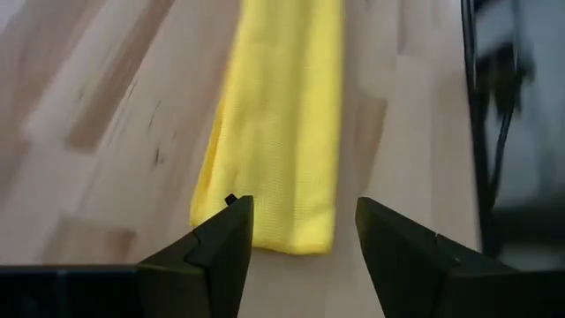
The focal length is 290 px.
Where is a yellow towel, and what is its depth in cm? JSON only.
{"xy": [271, 153], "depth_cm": 20.3}
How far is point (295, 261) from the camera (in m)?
0.196
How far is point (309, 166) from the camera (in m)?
0.208
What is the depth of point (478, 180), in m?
0.276
